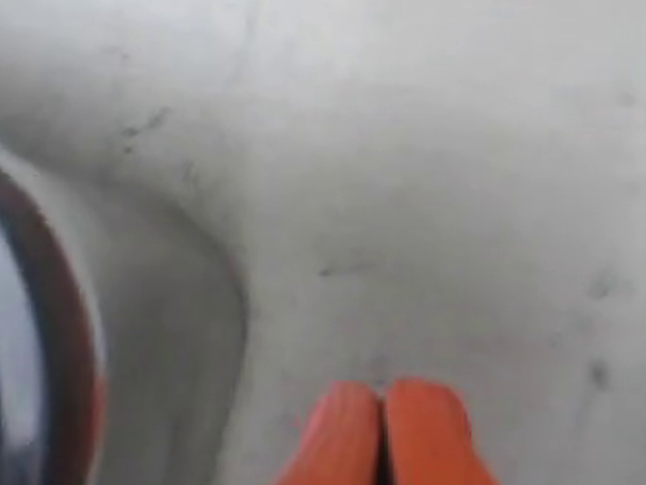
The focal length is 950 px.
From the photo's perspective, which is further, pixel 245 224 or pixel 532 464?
pixel 245 224

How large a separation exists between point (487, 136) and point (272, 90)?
0.04 m

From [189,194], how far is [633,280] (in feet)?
0.29

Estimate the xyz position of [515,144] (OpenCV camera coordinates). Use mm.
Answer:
(34, -17, 165)

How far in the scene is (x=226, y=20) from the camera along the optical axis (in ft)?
0.61

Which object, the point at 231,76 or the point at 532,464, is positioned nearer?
the point at 532,464

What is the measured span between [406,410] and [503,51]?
0.08 metres

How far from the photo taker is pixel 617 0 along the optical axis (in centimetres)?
15.6

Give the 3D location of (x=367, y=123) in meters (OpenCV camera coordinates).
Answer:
(0.008, -0.022, 0.176)

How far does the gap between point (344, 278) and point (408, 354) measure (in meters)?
0.02

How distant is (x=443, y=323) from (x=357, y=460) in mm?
79

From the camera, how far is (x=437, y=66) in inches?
6.69

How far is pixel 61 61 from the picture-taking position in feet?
0.67

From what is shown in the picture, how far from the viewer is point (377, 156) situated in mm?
176

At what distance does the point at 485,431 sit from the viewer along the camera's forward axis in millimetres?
170

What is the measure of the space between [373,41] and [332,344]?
0.187ft

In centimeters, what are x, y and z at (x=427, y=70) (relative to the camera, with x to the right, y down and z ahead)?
(1.9, -3.1, 17.1)

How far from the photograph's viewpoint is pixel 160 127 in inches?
7.67

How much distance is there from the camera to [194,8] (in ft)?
0.62

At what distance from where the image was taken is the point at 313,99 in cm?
18.0
